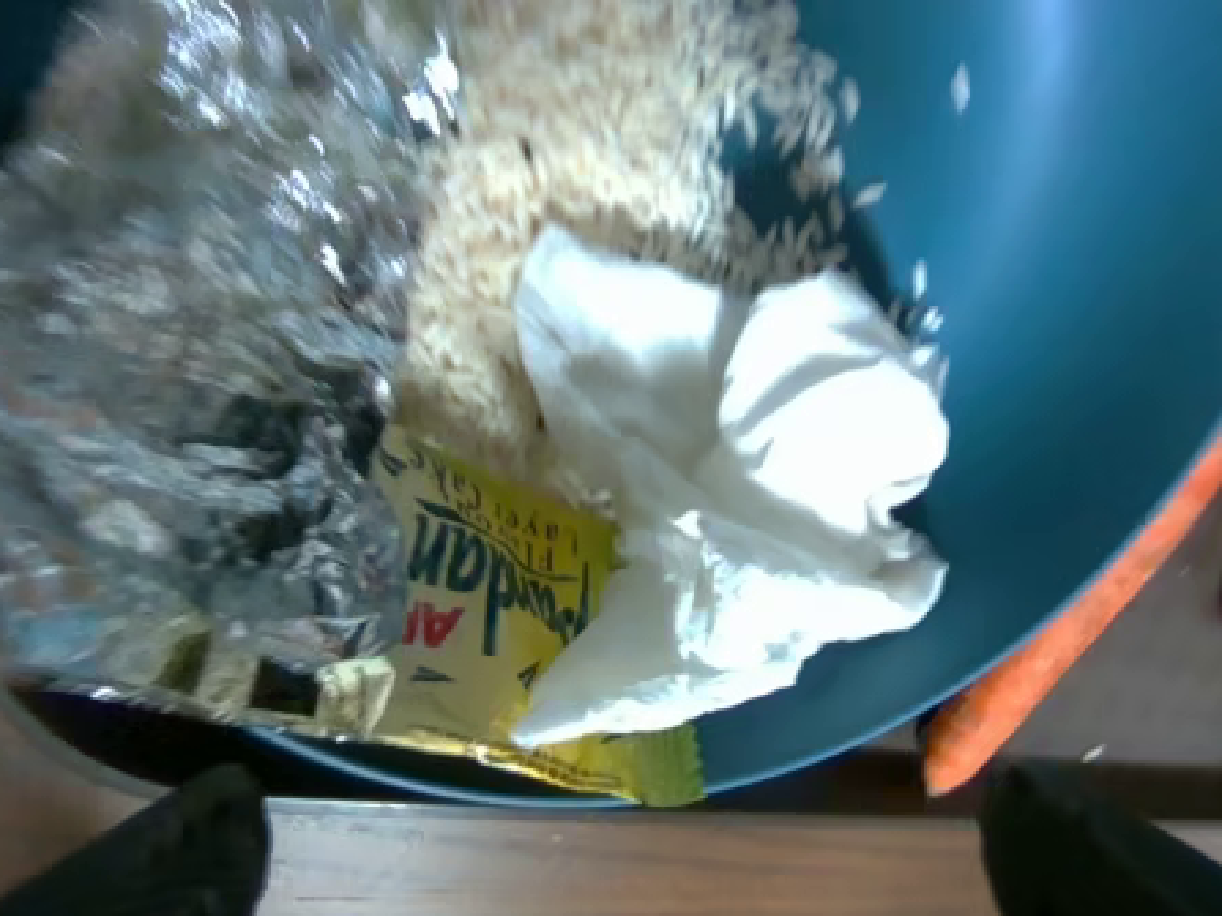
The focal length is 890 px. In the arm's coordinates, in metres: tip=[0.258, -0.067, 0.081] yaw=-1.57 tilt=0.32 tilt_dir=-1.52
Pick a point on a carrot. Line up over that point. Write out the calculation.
Carrot: pixel (977, 723)
Going straight down, the gripper lands at: (516, 569)
Offset right in the image ~ 0.120 m
Offset up in the image ~ -0.078 m
Image right, in the arm's axes = (cos(yaw), sin(yaw)) = (cos(-1.57), sin(-1.57)) = (0.001, -1.000)
Image up, in the arm's axes = (-sin(yaw), cos(yaw)) = (1.000, 0.001)
Move = offset right * image right + offset up * image up = 0.120 * (0.001, -1.000) + (-0.078) * (1.000, 0.001) = (-0.078, -0.120) m
New position = tip + move = (0.258, -0.067) + (-0.078, -0.120) = (0.180, -0.187) m
Length of the move = sqrt((-0.078)**2 + (-0.120)**2) = 0.143 m
Lined up already (within 0.02 m)? 0.143 >= 0.02, so no
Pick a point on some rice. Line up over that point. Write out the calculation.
Rice: pixel (611, 83)
Going straight down, the gripper lands at: (516, 569)
Offset right in the image ~ 0.024 m
Offset up in the image ~ 0.070 m
Image right, in the arm's axes = (cos(yaw), sin(yaw)) = (cos(-1.57), sin(-1.57)) = (0.001, -1.000)
Image up, in the arm's axes = (-sin(yaw), cos(yaw)) = (1.000, 0.001)
Move = offset right * image right + offset up * image up = 0.024 * (0.001, -1.000) + 0.070 * (1.000, 0.001) = (0.070, -0.024) m
New position = tip + move = (0.258, -0.067) + (0.070, -0.024) = (0.328, -0.091) m
Length of the move = sqrt(0.070**2 + (-0.024)**2) = 0.074 m
Lined up already (within 0.02 m)? 0.074 >= 0.02, so no
